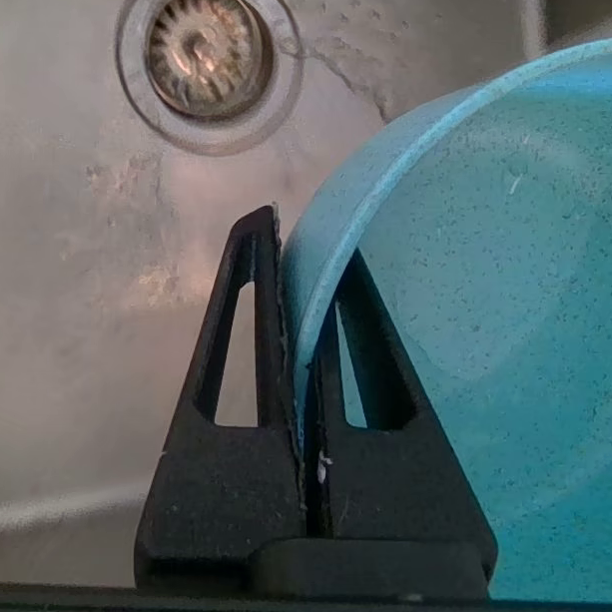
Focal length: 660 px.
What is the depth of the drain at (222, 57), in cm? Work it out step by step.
True span: about 12.2 cm
Opposite edges: (117, 57), (301, 57)
Span in the image = 301 - 117 = 184 px
Distance from the camera = focal length * true span / span in the image = 660 * 12.2 / 184 = 43.8 cm
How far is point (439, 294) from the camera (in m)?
0.157
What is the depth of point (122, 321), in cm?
42.1
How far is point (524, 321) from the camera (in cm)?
16.1
